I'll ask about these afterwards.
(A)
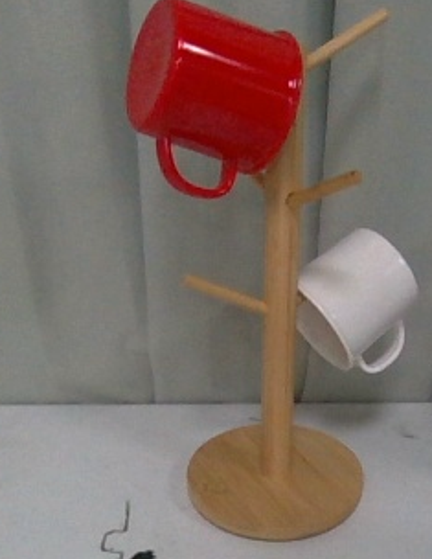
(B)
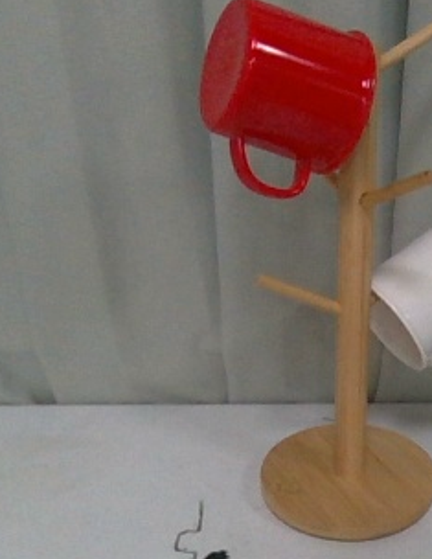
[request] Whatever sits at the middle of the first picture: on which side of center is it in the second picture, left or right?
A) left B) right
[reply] B
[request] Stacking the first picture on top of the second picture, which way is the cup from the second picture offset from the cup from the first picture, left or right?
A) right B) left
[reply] A
